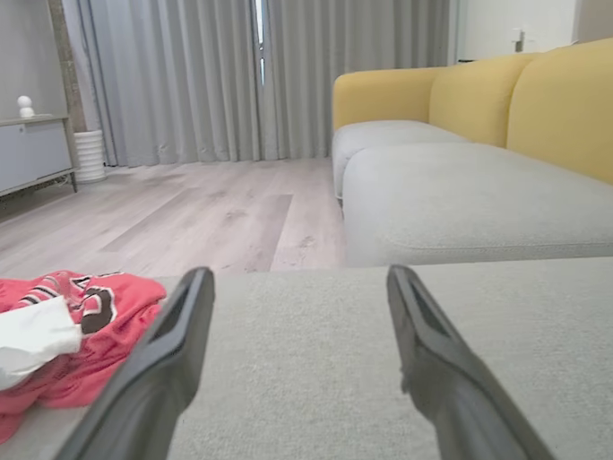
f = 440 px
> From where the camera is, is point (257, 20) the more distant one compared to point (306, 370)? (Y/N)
Y
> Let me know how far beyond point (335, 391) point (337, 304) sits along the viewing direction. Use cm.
It's 12 cm farther away.
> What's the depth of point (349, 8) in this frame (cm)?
I'd estimate 347 cm.
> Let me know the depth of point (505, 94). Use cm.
167 cm, roughly.
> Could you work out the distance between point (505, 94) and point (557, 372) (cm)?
About 162 cm apart.
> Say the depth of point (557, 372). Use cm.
Close to 29 cm.
